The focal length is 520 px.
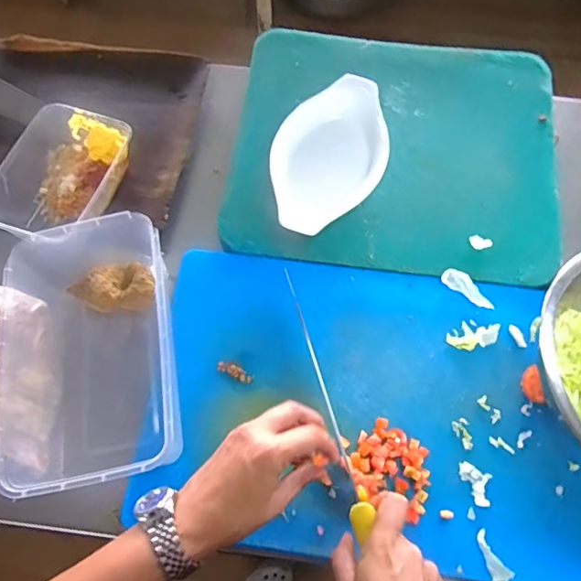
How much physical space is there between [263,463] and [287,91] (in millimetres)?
486

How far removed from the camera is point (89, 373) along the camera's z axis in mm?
542

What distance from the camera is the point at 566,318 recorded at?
1.728ft

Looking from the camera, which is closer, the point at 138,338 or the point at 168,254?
the point at 138,338

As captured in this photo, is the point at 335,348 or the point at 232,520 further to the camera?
the point at 335,348

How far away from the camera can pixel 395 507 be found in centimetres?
40.4

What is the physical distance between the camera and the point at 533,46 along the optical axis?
1.980 m

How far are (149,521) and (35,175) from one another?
0.460 metres

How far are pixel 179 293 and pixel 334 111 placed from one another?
28.9cm

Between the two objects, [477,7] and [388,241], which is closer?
[388,241]

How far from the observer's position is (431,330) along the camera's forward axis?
55.7 cm

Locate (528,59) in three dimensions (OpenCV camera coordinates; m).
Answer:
(0.315, -0.304, 0.703)

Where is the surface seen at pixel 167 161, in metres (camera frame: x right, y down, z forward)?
(-0.150, -0.157, 0.645)

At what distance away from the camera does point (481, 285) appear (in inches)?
22.71

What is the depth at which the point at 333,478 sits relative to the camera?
490 mm

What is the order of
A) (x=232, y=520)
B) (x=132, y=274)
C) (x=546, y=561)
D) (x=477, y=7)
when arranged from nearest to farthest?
(x=232, y=520), (x=546, y=561), (x=132, y=274), (x=477, y=7)

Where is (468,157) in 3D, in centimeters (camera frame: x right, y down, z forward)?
(21.9, -16.2, 64.6)

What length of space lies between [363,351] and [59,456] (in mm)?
324

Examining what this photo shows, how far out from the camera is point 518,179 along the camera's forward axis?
0.623 metres

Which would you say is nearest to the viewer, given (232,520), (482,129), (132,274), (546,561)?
(232,520)

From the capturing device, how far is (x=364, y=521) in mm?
409

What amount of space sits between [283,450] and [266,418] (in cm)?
3.2

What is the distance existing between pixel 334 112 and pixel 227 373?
1.122 feet
